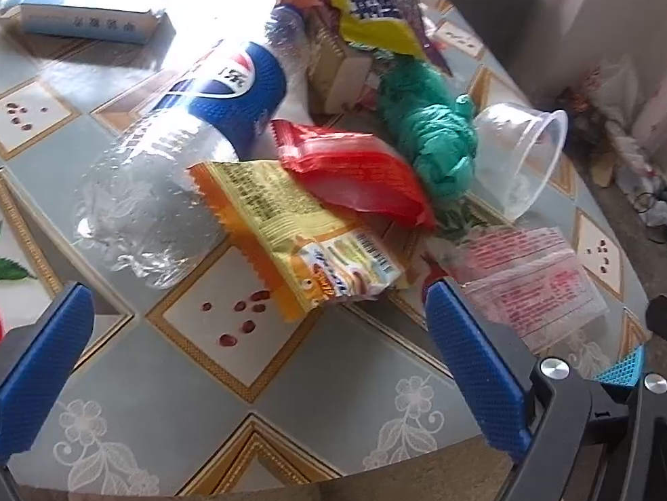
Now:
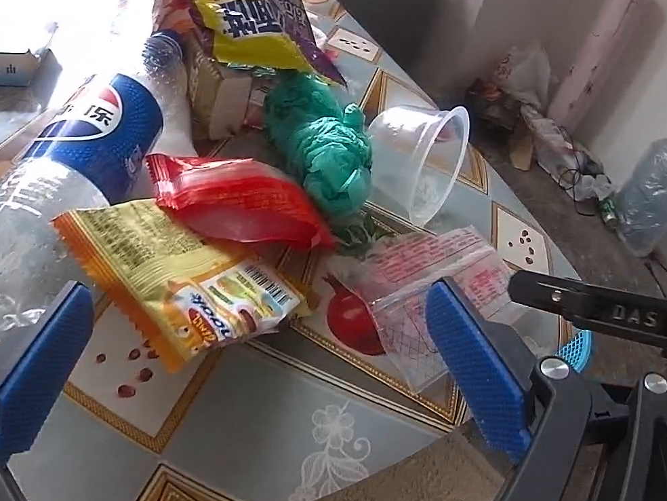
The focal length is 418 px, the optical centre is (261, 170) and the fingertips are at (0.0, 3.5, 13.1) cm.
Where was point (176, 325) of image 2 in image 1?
[300, 277]
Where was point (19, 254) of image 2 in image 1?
[134, 201]
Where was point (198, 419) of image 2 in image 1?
[292, 375]
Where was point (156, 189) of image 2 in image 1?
[280, 152]
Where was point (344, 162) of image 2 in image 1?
[454, 148]
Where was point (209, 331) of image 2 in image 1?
[329, 286]
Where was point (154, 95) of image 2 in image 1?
[280, 64]
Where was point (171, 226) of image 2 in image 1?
[294, 188]
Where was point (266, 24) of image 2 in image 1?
[388, 10]
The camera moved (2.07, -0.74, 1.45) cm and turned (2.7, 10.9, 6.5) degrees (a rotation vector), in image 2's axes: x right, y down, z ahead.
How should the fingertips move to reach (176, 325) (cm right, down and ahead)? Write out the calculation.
In image 1: (300, 277)
Lens distortion: too large to triangulate
Depth by eye ≈ 14.1 cm
Right of the camera ≈ -3.1 cm
Down from the camera ≈ 5.6 cm
Offset = (right, down, depth) - fingertips = (-3.1, 5.6, 14.1) - (0.0, 3.5, 13.1) = (-3.1, 2.1, 1.0) cm
Is that point where the fingertips would close? no
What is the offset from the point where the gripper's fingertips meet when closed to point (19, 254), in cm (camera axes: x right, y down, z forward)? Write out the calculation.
In image 1: (134, 201)
Lens distortion: too large to triangulate
Depth by eye ≈ 13.9 cm
Right of the camera ≈ -9.3 cm
Down from the camera ≈ 3.2 cm
Offset = (right, down, depth) - fingertips = (-9.3, 3.2, 13.9) - (0.0, 3.5, 13.1) = (-9.3, -0.3, 0.8) cm
Is that point where the fingertips would close? no
